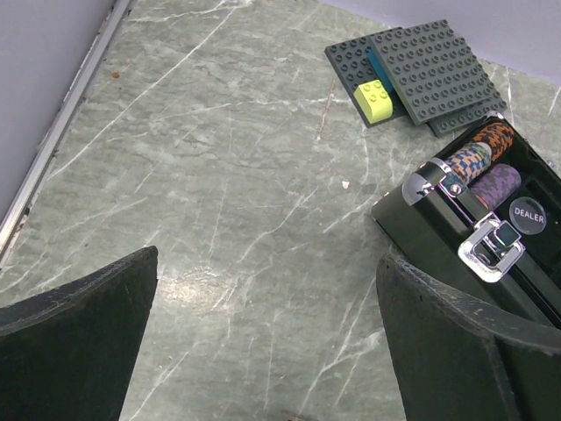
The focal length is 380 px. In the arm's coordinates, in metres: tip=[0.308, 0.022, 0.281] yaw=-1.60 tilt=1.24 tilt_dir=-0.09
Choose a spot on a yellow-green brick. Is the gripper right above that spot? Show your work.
Yellow-green brick: at (373, 99)
Where the gripper would land: (227, 315)
Offset right in the image: about 0.163 m
Offset up in the image: about 0.263 m
Image right, in the arm's axes = (cos(yaw), sin(yaw)) = (cos(-1.60), sin(-1.60)) = (-0.029, -1.000)
Image up, in the arm's axes = (-sin(yaw), cos(yaw)) = (1.000, -0.029)
Move = offset right * image right + offset up * image up = 0.163 * (-0.029, -1.000) + 0.263 * (1.000, -0.029) = (0.258, -0.171) m
New position = tip + move = (0.308, 0.022) + (0.258, -0.171) = (0.566, -0.149) m
Distance to move = sqrt(0.258^2 + (-0.171)^2) = 0.310 m
Lined up (within 0.02 m)? 0.310 >= 0.02, so no
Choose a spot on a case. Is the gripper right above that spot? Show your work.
Case: at (525, 263)
Where the gripper would land: (227, 315)
Offset right in the image: about 0.155 m
Offset up in the image: about 0.014 m
Image right, in the arm's axes = (cos(yaw), sin(yaw)) = (cos(-1.60), sin(-1.60)) = (-0.029, -1.000)
Image up, in the arm's axes = (-sin(yaw), cos(yaw)) = (1.000, -0.029)
Move = offset right * image right + offset up * image up = 0.155 * (-0.029, -1.000) + 0.014 * (1.000, -0.029) = (0.010, -0.155) m
New position = tip + move = (0.308, 0.022) + (0.010, -0.155) = (0.318, -0.133) m
Distance to move = sqrt(0.010^2 + (-0.155)^2) = 0.155 m
Lined up (within 0.02 m)? 0.155 >= 0.02, so no
